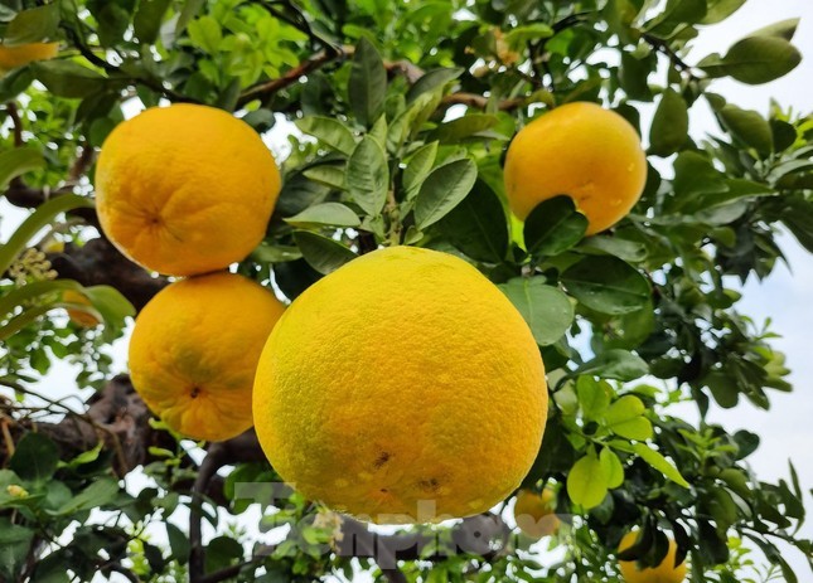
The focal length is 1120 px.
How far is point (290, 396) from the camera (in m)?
0.59
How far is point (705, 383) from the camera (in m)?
1.16
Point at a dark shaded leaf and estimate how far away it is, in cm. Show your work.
Pixel: (367, 83)
Edges: (366, 38), (367, 125)
Span in pixels = √((367 - 366)² + (125 - 38)²) = 87 px
Real span ≈ 6.4 cm
Distance from the camera = focal length · real span / span in pixels = 1120 · 6.4 / 87 = 82.4 cm
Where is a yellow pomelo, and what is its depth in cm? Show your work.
Pixel: (402, 390)
Edges: (256, 383), (546, 396)
Span in pixels = √((546 - 256)² + (396 - 383)²) = 290 px
Real span ≈ 15.4 cm
Distance from the camera = focal length · real span / span in pixels = 1120 · 15.4 / 290 = 59.5 cm
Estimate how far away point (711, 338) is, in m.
1.16
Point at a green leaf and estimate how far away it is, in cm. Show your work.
Pixel: (754, 61)
Edges: (697, 66), (801, 54)
Span in pixels = √((801 - 697)² + (66 - 54)²) = 105 px
Real span ≈ 8.3 cm
Distance from the camera = focal length · real span / span in pixels = 1120 · 8.3 / 105 = 88.5 cm
